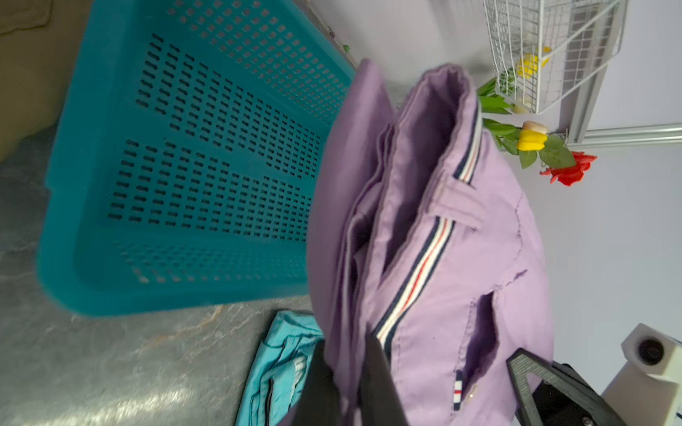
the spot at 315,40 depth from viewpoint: 28cm
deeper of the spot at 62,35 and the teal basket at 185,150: the teal basket at 185,150
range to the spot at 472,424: 21cm
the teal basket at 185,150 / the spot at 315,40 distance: 17cm
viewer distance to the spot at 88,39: 14cm
